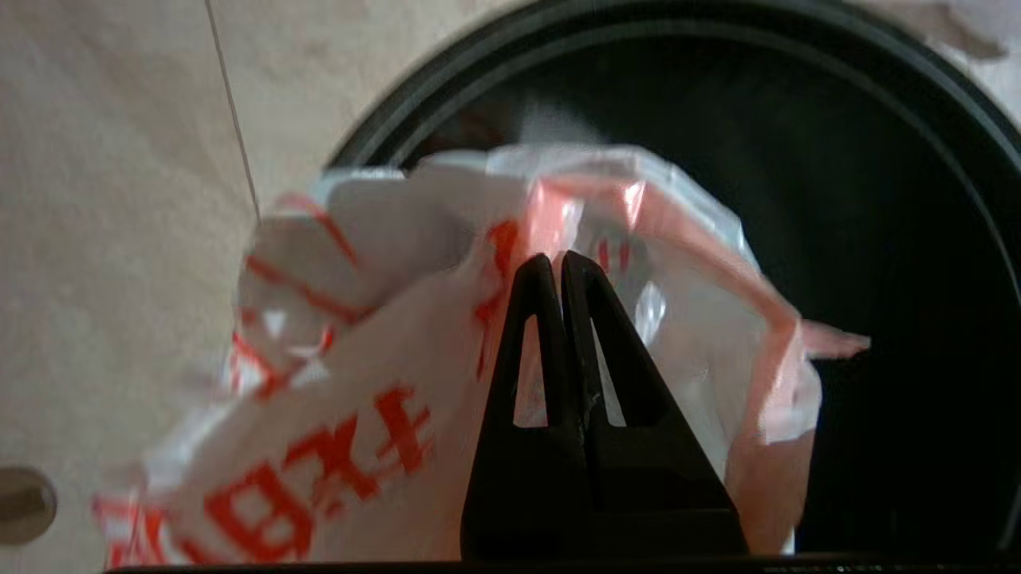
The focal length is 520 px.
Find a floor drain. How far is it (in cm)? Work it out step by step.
Location: (26, 491)
Opposite edges: (28, 469), (28, 541)
Size in pixels = 541 - 469 = 72 px
Physical size ≈ 5.7 cm
Distance from the camera = focal length × physical size / size in pixels = 520 × 5.7 / 72 = 41.2 cm
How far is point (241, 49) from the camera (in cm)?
39.2
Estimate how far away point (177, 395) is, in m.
0.40
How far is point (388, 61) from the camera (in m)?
0.40
